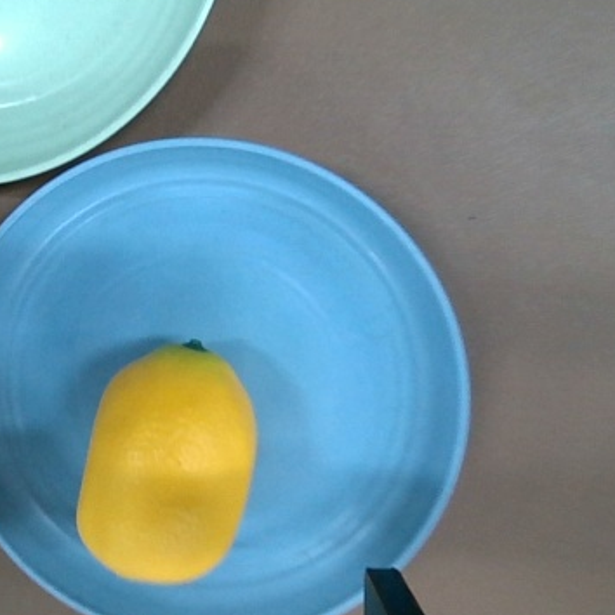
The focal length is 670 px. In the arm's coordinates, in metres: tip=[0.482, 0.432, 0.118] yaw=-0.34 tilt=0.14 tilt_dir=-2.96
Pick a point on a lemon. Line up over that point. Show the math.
Lemon: pixel (174, 435)
Where the gripper would land: (196, 490)
Gap right in the image ≈ -0.007 m
Gap up in the image ≈ 0.019 m
Image right, in the arm's axes = (cos(yaw), sin(yaw)) = (cos(-0.34), sin(-0.34)) = (0.943, -0.333)
Image up, in the arm's axes = (-sin(yaw), cos(yaw)) = (0.333, 0.943)
Move = gap right · image right + gap up · image up = -0.007 · (0.943, -0.333) + 0.019 · (0.333, 0.943) = (0.000, 0.020) m
Goal = tip + move = (0.482, 0.432) + (0.000, 0.020) = (0.482, 0.452) m
Distance to move = √(0.000² + 0.020²) = 0.02000 m
Lined up to begin with (within 0.02 m)? 0.02000 ≥ 0.02, so no
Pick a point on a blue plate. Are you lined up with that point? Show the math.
Blue plate: pixel (235, 247)
Where the gripper would land: (196, 490)
Gap right in the image ≈ 0.009 m
Gap up in the image ≈ 0.075 m
Image right, in the arm's axes = (cos(yaw), sin(yaw)) = (cos(-0.34), sin(-0.34)) = (0.943, -0.333)
Image up, in the arm's axes = (-sin(yaw), cos(yaw)) = (0.333, 0.943)
Move = gap right · image right + gap up · image up = 0.009 · (0.943, -0.333) + 0.075 · (0.333, 0.943) = (0.033, 0.068) m
Goal = tip + move = (0.482, 0.432) + (0.033, 0.068) = (0.515, 0.500) m
Distance to move = √(0.033² + 0.068²) = 0.076 m
Lined up (within 0.02 m)? 0.076 ≥ 0.02, so no
